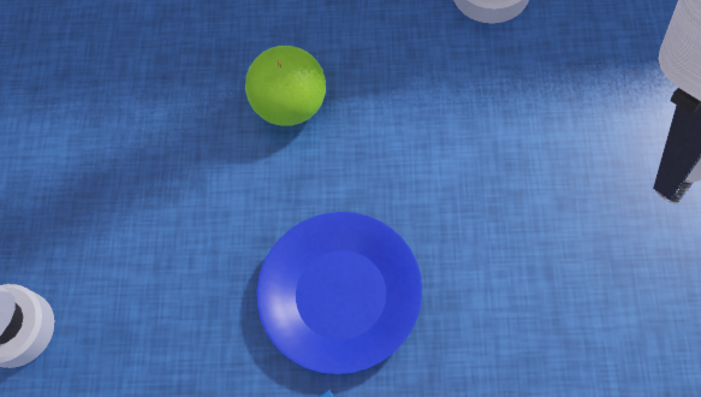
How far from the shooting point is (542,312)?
72.1cm

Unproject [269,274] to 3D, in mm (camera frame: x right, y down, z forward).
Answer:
(-77, 73, 736)

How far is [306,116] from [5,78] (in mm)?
351

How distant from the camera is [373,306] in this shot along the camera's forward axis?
73.1 centimetres

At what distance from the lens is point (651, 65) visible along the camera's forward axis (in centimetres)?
80.7

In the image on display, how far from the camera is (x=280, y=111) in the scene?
75.9cm

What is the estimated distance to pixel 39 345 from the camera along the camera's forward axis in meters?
0.729

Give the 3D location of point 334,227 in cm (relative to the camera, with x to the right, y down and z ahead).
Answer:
(-1.5, 2.9, 75.2)

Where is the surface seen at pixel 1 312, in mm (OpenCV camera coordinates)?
(-295, 96, 663)

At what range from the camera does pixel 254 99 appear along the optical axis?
2.508 feet

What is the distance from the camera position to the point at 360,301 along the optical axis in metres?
0.734

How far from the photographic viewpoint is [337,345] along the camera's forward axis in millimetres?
717

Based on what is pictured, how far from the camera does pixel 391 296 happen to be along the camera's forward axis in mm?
731
